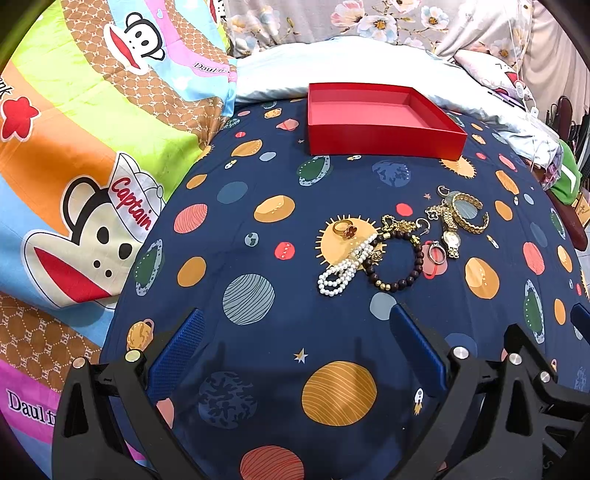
point <349, 205> or point <186, 134> farther away - point <186, 134>
point <214, 164> or point <208, 417> farther away - point <214, 164>
point <166, 122> or point <393, 402> farther away - point <166, 122>
depth at point <392, 384> - 13.4 cm
true distance point <214, 164> to point <349, 205> - 22.5 cm
direct distance point <166, 122>–point <208, 417> - 43.7 cm
